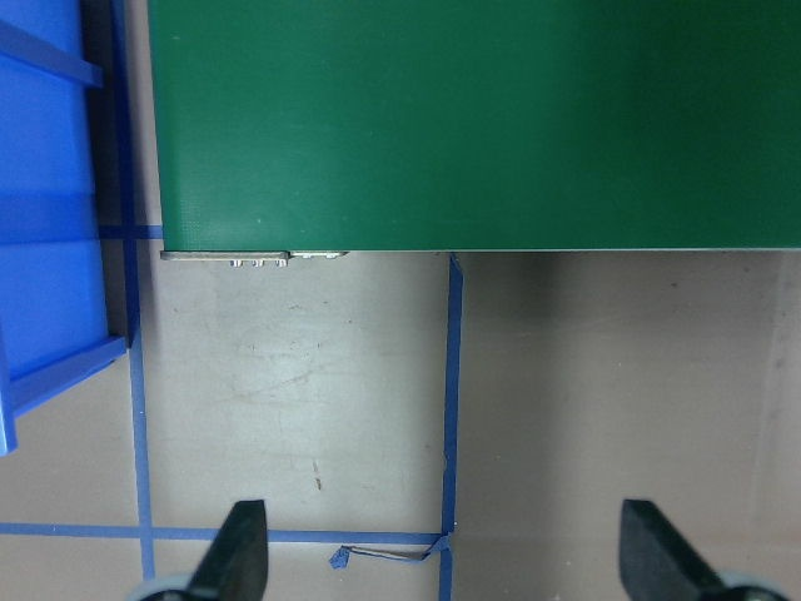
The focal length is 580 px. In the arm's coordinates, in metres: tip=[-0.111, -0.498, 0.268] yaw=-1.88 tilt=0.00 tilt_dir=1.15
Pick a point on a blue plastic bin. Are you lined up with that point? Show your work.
Blue plastic bin: at (56, 341)
Spot straight below the gripper: (425, 338)
Gap right in the image ≈ -0.233 m
Gap up in the image ≈ 0.016 m
Image right, in the arm's axes = (cos(yaw), sin(yaw)) = (cos(-1.88), sin(-1.88)) = (-0.304, -0.953)
Image up, in the arm's axes = (-sin(yaw), cos(yaw)) = (0.953, -0.304)
Move = gap right × image right + gap up × image up = -0.233 × (-0.304, -0.953) + 0.016 × (0.953, -0.304) = (0.086, 0.217) m
Target = tip + move = (-0.111, -0.498) + (0.086, 0.217) = (-0.025, -0.281) m
Length of the move = √(0.086² + 0.217²) = 0.233 m
Lined up (within 0.02 m)? 0.233 ≥ 0.02, so no
